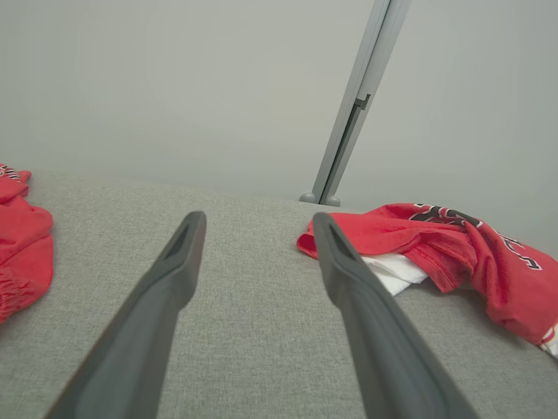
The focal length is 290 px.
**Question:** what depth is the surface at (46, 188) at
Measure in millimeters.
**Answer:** 324 mm

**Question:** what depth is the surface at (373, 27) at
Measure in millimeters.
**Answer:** 562 mm

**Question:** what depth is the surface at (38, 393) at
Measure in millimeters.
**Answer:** 153 mm

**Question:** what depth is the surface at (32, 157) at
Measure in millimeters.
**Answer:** 616 mm

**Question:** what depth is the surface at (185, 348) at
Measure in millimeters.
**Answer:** 194 mm

